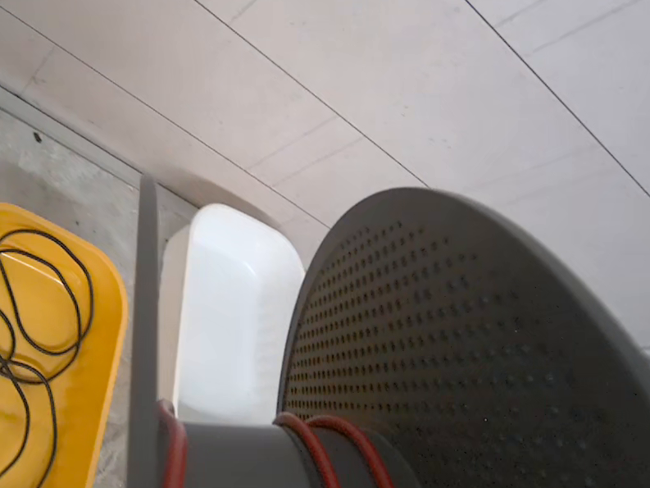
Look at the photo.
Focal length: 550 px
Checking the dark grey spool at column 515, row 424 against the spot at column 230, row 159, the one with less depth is the dark grey spool at column 515, row 424.
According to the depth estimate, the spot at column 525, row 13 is 0.448 m from the camera.
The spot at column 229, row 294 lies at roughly 0.623 m from the camera.
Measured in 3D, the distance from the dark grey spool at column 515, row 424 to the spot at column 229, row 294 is 0.535 m.
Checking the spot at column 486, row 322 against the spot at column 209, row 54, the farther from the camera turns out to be the spot at column 209, row 54.
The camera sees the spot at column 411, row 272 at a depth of 0.137 m.
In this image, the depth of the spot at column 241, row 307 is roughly 0.632 m.
